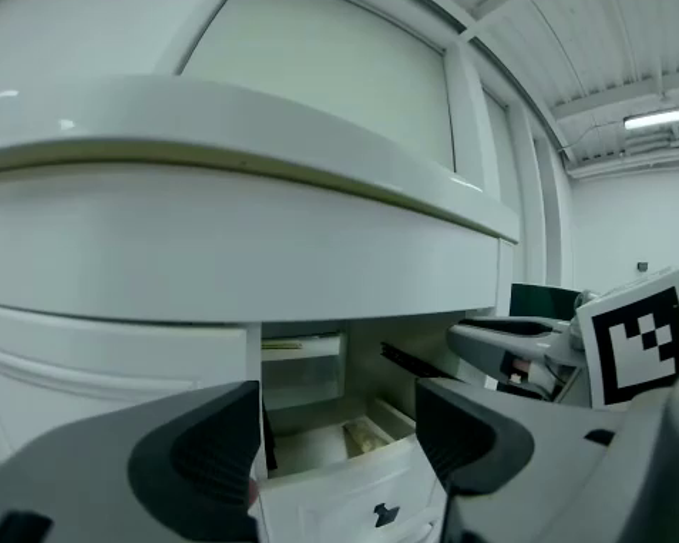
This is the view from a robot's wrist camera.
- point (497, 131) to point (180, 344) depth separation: 137.5 cm.
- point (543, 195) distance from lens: 149.0 cm.
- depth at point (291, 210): 13.1 cm.
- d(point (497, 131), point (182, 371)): 244.7 cm.
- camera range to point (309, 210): 13.6 cm.
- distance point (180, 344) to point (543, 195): 254.9 cm.
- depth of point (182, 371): 10.4 cm.
